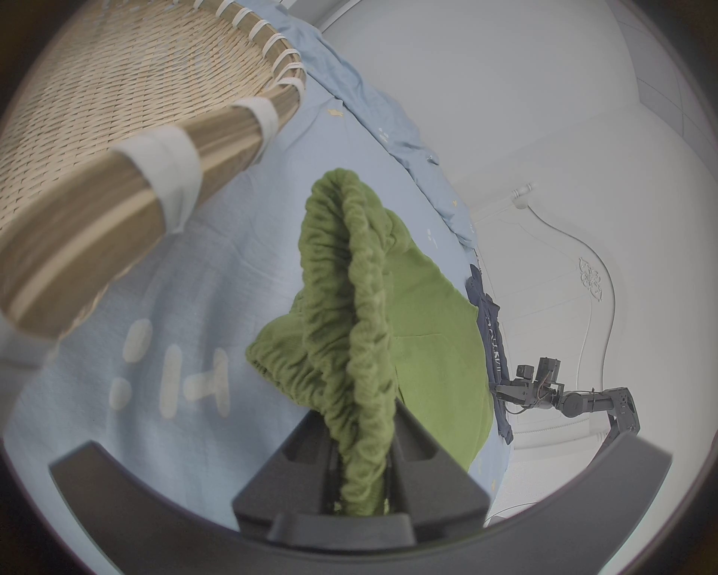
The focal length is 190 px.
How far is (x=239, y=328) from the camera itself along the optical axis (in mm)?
80

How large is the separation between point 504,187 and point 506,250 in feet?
1.940

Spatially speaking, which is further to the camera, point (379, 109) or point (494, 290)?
point (494, 290)

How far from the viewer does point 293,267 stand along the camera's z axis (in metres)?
0.115

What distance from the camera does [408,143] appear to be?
0.442 metres

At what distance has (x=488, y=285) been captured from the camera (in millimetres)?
957

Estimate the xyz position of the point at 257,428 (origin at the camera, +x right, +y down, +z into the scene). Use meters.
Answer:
(-0.045, 0.063, 0.069)

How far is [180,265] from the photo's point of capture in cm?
6.6

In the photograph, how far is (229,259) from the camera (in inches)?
3.37

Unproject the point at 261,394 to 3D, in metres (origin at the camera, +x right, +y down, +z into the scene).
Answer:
(-0.045, 0.049, 0.077)

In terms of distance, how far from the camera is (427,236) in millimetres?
371

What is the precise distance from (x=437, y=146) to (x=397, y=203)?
1441mm

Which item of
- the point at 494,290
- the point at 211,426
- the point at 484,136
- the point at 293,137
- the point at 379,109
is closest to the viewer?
the point at 211,426

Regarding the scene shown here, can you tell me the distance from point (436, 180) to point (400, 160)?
172 millimetres

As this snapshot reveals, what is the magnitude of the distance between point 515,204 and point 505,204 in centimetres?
6.7

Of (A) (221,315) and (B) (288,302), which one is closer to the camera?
(A) (221,315)

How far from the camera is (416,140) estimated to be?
0.498 m

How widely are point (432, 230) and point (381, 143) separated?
24.2cm

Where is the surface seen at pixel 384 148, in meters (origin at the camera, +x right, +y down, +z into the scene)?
(0.064, -0.337, 0.405)

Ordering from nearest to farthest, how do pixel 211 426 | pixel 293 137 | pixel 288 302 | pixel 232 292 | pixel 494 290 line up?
pixel 211 426 < pixel 232 292 < pixel 288 302 < pixel 293 137 < pixel 494 290

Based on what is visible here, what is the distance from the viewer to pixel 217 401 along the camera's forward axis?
0.061 m

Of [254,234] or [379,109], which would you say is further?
[379,109]

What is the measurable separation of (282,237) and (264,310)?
0.049 metres
